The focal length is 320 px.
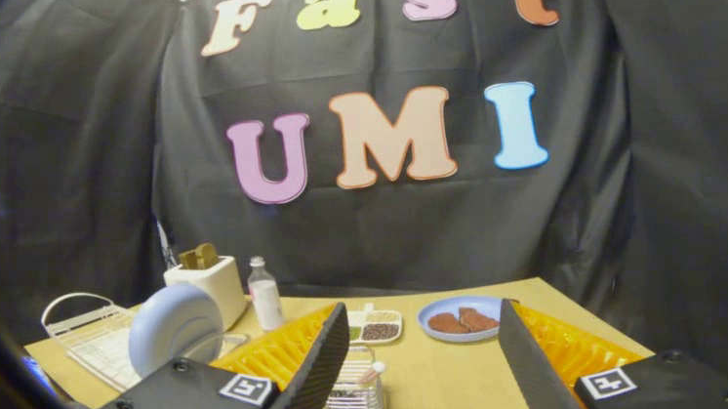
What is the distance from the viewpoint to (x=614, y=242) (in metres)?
0.757

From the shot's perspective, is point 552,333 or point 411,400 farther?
point 411,400

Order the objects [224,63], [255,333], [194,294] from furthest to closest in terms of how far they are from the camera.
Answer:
[224,63] → [255,333] → [194,294]

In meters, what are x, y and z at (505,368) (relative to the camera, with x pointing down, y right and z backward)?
(0.295, 0.196, -0.394)

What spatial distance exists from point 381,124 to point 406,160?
150 mm

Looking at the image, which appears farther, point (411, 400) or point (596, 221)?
point (596, 221)

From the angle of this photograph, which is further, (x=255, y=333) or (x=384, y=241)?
(x=384, y=241)

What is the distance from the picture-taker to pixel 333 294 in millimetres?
1027

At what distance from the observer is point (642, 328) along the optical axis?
640mm

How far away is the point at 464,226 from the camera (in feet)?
2.984

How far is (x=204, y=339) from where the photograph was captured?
1.063 feet

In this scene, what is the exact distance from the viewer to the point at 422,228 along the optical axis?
0.948 metres

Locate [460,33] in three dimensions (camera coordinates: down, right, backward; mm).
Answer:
(-647, 291, -878)

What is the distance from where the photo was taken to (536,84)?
0.831 meters

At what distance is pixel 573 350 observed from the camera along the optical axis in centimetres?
8.3

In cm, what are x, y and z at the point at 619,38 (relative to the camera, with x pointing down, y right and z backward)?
(-66.2, 85.0, -69.2)

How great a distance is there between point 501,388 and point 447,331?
19.7 centimetres

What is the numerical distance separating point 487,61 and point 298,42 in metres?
0.653

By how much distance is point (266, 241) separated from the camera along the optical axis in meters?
1.051

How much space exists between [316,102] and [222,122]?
0.361 meters

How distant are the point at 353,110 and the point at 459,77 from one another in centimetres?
35.4

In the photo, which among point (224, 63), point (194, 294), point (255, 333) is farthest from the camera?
point (224, 63)

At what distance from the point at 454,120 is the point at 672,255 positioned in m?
0.824
